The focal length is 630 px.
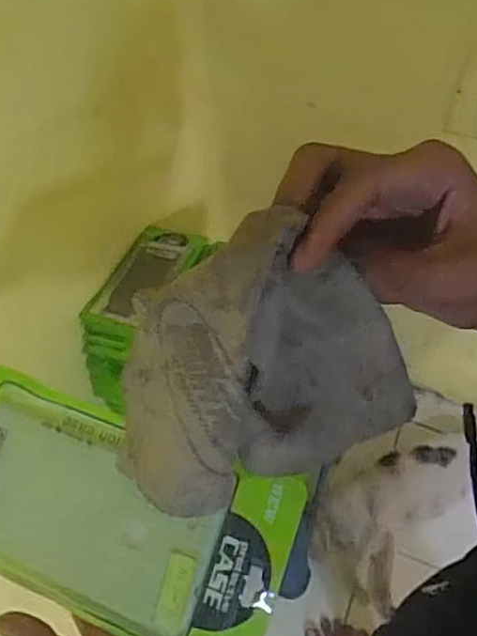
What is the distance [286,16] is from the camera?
966mm

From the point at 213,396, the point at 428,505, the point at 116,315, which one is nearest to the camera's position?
the point at 213,396

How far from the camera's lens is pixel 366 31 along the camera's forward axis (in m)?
0.99

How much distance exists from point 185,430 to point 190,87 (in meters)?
0.95

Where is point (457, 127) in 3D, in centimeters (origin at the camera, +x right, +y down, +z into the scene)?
(33.8, -29.5, 94.7)

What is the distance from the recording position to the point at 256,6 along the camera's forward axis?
94.6cm

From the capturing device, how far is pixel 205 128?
1188 mm

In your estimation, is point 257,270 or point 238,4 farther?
point 238,4

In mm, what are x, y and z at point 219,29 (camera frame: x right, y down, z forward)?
(-32, -475, 990)

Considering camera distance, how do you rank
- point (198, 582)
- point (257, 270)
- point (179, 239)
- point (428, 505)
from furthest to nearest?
point (428, 505) → point (179, 239) → point (198, 582) → point (257, 270)

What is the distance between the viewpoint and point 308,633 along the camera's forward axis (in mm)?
1328

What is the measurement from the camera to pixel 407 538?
141.9 cm

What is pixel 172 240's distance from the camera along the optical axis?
3.285ft

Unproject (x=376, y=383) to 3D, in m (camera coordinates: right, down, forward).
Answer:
(0.066, 0.030, 0.304)

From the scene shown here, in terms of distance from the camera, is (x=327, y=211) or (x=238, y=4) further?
(x=238, y=4)

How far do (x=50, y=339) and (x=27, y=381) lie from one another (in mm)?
542

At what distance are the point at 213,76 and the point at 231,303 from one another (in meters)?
0.95

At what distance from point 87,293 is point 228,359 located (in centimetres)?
73.7

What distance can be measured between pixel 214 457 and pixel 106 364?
69.1 cm

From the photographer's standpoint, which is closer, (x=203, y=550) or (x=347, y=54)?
(x=203, y=550)

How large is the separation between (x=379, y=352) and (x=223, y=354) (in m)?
0.08

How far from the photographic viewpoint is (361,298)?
10.40 inches

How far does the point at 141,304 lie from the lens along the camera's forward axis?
2.952 feet
